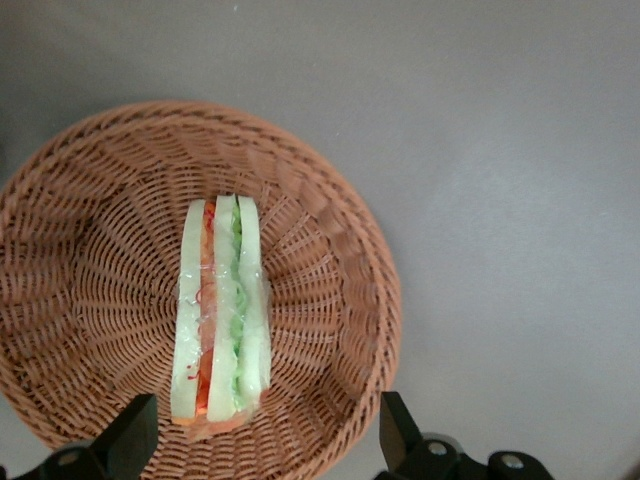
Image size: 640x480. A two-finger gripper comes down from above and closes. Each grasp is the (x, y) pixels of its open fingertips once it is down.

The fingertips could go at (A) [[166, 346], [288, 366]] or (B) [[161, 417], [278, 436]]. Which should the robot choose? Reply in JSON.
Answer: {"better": "A", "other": "slips"}

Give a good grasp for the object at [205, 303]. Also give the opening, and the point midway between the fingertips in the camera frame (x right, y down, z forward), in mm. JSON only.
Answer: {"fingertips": [[159, 357], [289, 343]], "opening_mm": 78, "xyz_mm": [-58, 61, 225]}

